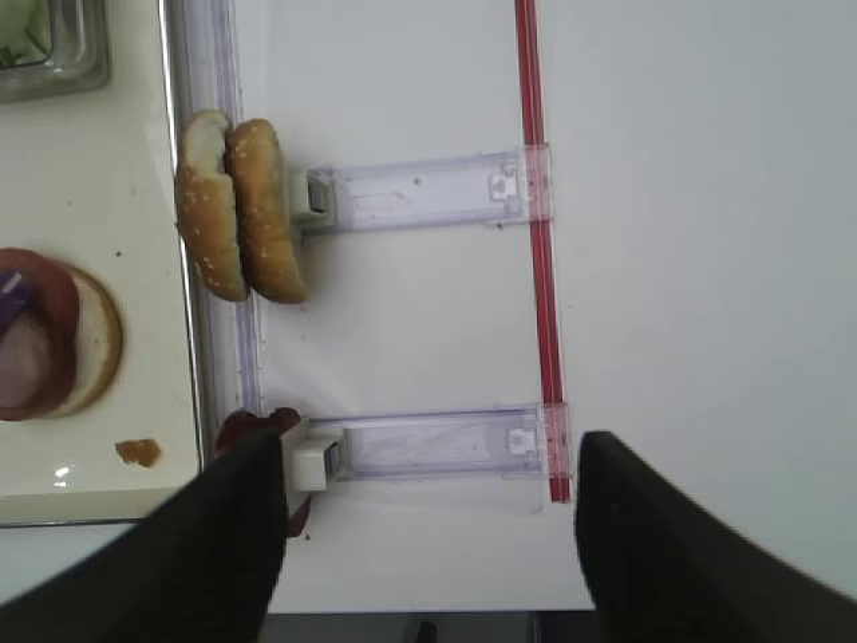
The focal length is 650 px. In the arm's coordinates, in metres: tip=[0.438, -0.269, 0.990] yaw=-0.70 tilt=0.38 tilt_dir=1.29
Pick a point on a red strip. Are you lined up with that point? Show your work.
Red strip: at (525, 39)
Where the gripper would land: (497, 351)
Gap right in the image ~ 0.012 m
Gap up in the image ~ 0.162 m
Image right, in the arm's axes = (cos(yaw), sin(yaw)) = (cos(-0.70), sin(-0.70)) = (0.765, -0.644)
Image up, in the arm's axes = (-sin(yaw), cos(yaw)) = (0.644, 0.765)
Move = gap right * image right + gap up * image up = 0.012 * (0.765, -0.644) + 0.162 * (0.644, 0.765) = (0.114, 0.116) m
New position = tip + move = (0.438, -0.269) + (0.114, 0.116) = (0.552, -0.153) m
Distance to move = sqrt(0.114**2 + 0.116**2) = 0.163 m
Lined up (within 0.02 m)? 0.163 >= 0.02, so no
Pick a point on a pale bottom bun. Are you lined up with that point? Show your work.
Pale bottom bun: at (99, 328)
Where the gripper would land: (497, 351)
Gap right in the image ~ -0.211 m
Gap up in the image ~ 0.009 m
Image right, in the arm's axes = (cos(yaw), sin(yaw)) = (cos(-0.70), sin(-0.70)) = (0.765, -0.644)
Image up, in the arm's axes = (-sin(yaw), cos(yaw)) = (0.644, 0.765)
Move = gap right * image right + gap up * image up = -0.211 * (0.765, -0.644) + 0.009 * (0.644, 0.765) = (-0.156, 0.143) m
New position = tip + move = (0.438, -0.269) + (-0.156, 0.143) = (0.282, -0.126) m
Distance to move = sqrt((-0.156)**2 + 0.143**2) = 0.212 m
Lined up (within 0.02 m)? 0.212 >= 0.02, so no
